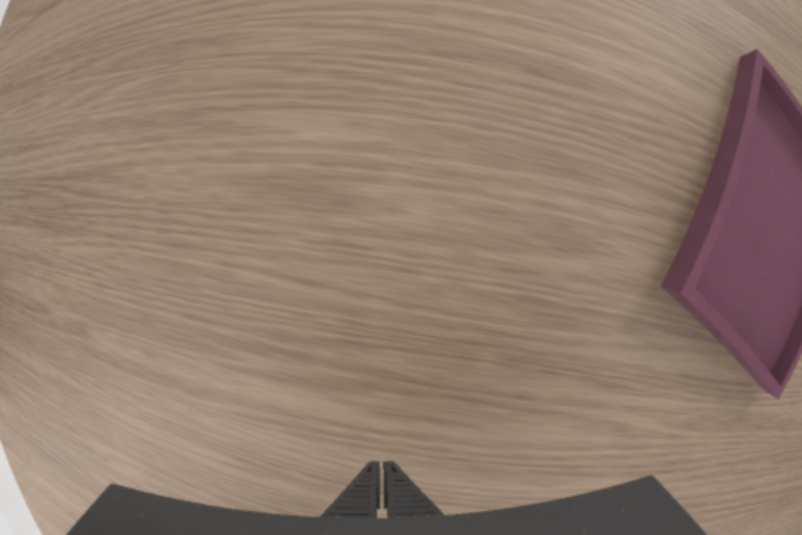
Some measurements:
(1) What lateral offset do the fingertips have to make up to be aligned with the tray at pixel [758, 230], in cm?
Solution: Right: 17.5 centimetres.
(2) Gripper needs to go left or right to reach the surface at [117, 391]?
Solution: Left.
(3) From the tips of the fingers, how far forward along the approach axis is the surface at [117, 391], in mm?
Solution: 34 millimetres.
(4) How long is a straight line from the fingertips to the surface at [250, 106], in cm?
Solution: 15.1 centimetres.
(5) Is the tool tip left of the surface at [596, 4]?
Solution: Yes.
